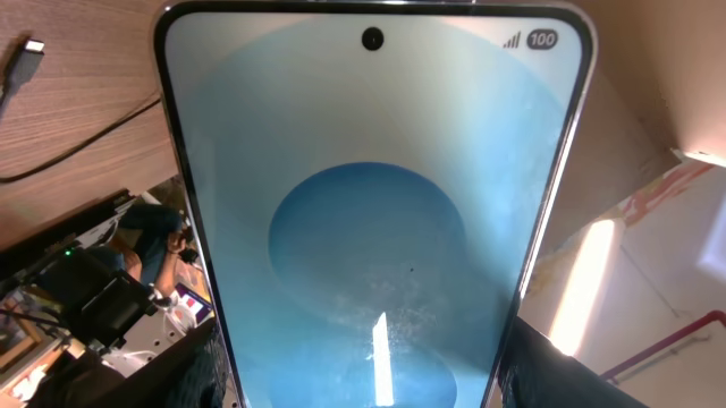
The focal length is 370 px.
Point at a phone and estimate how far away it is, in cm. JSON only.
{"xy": [374, 118], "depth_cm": 6.8}
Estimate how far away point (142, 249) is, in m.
1.613
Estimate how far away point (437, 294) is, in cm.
8.5
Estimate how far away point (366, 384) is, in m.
0.098
